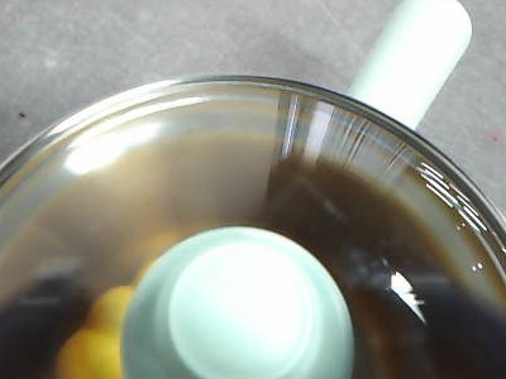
the lid at pixel (x=345, y=201) lateral offset	Right 2.8 centimetres.
the lid at pixel (x=345, y=201) depth	15.6 centimetres.
vertical aim offset for the lid at pixel (x=345, y=201), gripper frame	Up 0.2 centimetres.
